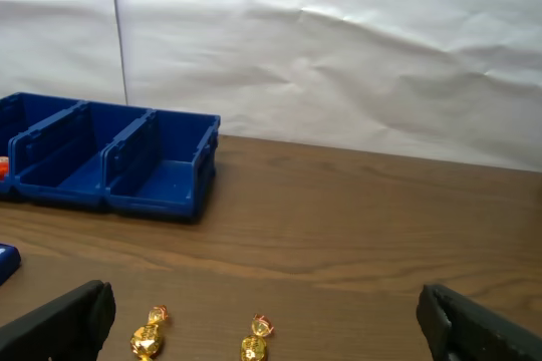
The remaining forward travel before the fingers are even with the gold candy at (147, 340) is 85 mm.
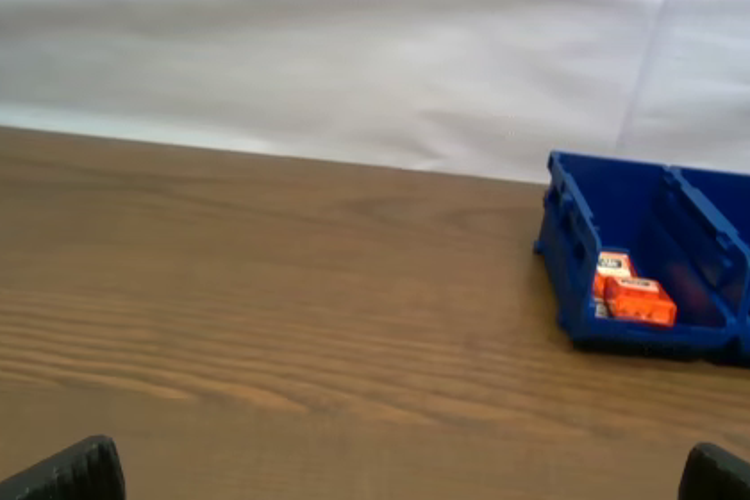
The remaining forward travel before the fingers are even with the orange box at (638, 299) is 262 mm.
